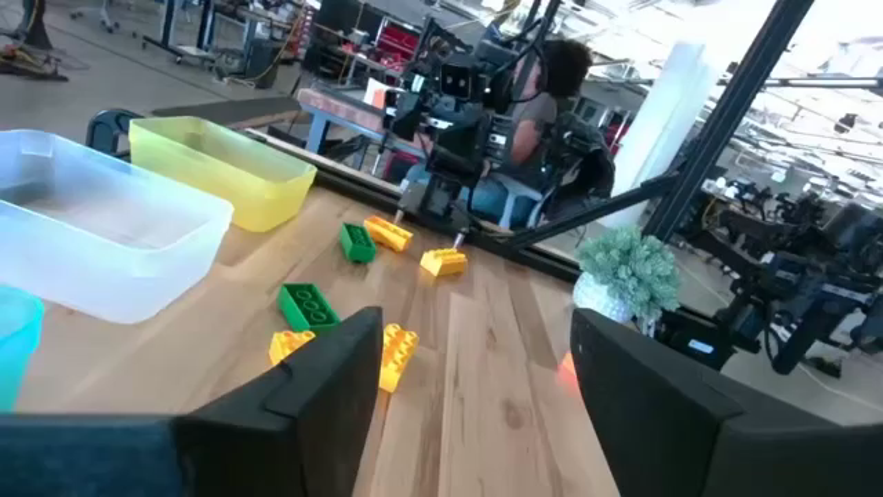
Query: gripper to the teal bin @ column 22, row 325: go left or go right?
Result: Left, that's it.
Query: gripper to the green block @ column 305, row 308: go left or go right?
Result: Left, that's it.
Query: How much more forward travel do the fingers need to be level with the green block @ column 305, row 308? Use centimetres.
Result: About 24.5cm along the axis.
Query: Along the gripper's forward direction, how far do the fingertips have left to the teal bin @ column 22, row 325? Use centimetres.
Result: Approximately 9.4cm.
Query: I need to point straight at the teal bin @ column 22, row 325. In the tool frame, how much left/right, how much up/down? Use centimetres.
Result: It's 21.7cm left and 5.2cm down.
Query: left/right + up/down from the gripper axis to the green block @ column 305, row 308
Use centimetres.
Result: You'd move 13.0cm left and 12.0cm down.
